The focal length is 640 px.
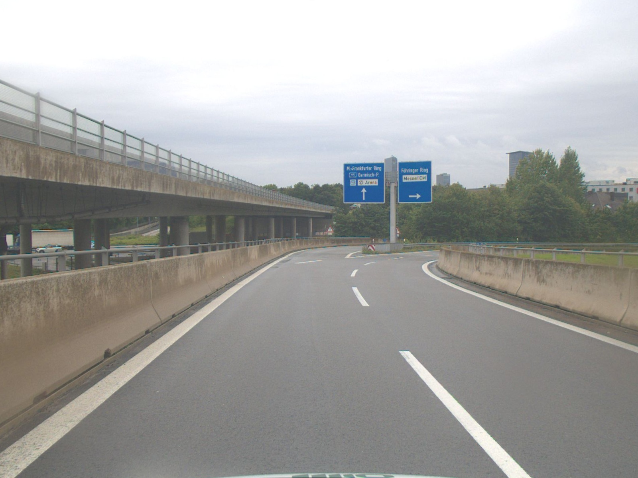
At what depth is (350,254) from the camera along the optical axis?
58.1 metres

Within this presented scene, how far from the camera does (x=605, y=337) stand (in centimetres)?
1059

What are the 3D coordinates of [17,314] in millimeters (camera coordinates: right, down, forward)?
(-2589, 622, 5495)

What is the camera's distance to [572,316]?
13748 mm

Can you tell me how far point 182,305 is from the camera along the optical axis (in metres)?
12.4

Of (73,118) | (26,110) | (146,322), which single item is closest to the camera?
(146,322)

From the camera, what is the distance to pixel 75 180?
15.8 m

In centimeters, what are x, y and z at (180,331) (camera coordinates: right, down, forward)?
(-224, 142, 1035)

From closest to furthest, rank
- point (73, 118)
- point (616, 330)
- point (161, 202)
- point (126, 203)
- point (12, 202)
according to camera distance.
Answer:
point (616, 330) → point (73, 118) → point (12, 202) → point (126, 203) → point (161, 202)

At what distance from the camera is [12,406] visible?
5020 millimetres

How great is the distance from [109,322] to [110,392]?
6.28ft

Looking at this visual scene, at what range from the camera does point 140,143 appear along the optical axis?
23.1 metres

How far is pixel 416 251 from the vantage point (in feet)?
226

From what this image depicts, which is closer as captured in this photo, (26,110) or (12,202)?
(26,110)

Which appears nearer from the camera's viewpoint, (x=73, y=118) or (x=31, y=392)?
(x=31, y=392)

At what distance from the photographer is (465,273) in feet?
82.7

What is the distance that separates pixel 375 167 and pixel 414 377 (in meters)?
65.2

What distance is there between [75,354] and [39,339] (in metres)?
0.68

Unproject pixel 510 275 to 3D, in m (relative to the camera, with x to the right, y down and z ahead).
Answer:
(5.65, 1.03, 19.13)

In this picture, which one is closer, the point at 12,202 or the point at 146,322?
the point at 146,322

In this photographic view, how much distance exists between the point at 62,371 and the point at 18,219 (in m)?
12.6

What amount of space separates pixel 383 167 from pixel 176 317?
61.0 m

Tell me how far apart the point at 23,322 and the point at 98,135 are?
533 inches
